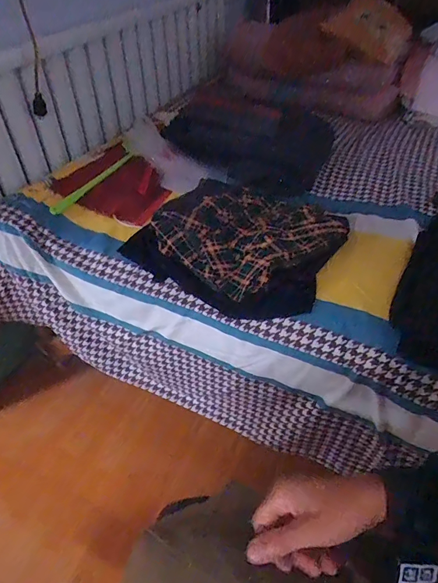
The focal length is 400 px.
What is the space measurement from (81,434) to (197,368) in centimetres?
54.2

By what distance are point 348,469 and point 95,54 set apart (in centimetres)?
125.0

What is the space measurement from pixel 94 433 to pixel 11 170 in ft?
2.544

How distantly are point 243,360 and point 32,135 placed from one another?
0.798 meters

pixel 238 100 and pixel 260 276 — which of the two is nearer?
pixel 260 276

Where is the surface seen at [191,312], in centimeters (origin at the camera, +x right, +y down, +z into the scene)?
(-5.7, 4.4, 82.2)

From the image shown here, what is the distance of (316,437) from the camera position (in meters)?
0.862

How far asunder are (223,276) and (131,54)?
2.706 ft

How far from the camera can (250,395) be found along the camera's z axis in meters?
0.877

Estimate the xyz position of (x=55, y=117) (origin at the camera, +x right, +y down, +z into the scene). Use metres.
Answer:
(-0.440, -0.470, 1.077)

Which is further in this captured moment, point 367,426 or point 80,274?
point 80,274

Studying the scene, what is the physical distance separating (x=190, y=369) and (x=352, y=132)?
110.7 centimetres

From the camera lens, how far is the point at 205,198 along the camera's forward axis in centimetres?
88.7

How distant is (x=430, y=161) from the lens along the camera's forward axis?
5.122ft

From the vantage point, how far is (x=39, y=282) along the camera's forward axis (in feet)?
3.009

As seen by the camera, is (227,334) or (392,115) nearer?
(227,334)

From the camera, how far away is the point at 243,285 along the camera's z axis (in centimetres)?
76.0

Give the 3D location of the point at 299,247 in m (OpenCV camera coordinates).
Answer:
(0.160, -0.088, 0.800)

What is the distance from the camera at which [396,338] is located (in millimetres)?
709

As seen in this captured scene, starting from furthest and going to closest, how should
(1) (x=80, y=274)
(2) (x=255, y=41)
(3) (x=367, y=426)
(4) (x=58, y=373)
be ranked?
(4) (x=58, y=373)
(2) (x=255, y=41)
(1) (x=80, y=274)
(3) (x=367, y=426)

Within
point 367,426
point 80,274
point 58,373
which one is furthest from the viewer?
point 58,373

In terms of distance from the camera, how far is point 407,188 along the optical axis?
178.0cm

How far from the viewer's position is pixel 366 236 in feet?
2.849
